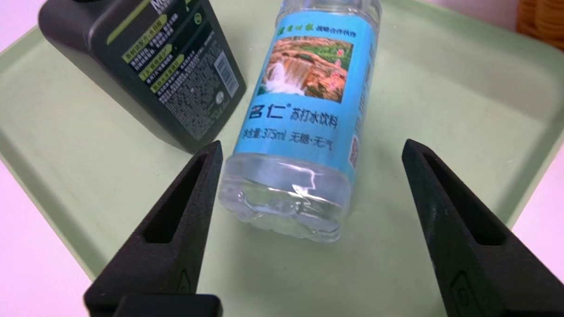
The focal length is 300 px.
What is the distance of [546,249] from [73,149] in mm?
299

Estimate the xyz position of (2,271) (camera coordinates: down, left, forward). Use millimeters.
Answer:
(72, 178, 192)

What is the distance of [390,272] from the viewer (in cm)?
15.2

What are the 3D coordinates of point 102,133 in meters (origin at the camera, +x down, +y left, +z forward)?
(-0.019, 0.133, 0.225)

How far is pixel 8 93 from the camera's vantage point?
26.3 cm

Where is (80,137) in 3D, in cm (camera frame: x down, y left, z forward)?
(-1.6, 15.1, 22.7)

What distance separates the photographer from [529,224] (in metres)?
0.153

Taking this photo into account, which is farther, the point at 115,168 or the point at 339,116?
the point at 115,168

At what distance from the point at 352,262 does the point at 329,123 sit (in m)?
0.077

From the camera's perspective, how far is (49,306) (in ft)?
0.580

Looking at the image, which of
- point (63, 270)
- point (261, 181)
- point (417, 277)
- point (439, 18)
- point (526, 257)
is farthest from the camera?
point (439, 18)

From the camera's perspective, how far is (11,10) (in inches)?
12.57

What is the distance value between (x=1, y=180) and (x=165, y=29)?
0.196 metres

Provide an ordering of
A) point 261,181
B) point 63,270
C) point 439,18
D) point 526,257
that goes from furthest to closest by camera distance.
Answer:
point 439,18
point 63,270
point 261,181
point 526,257

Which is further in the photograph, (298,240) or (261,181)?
(298,240)

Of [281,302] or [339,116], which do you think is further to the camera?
[281,302]

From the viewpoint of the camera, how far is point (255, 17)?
0.812 ft

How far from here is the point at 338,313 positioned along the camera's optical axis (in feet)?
0.486

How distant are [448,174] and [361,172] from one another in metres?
0.079

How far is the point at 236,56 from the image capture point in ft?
0.765

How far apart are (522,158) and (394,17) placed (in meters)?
0.129

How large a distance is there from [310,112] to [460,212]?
0.222ft

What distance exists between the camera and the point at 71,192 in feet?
0.679
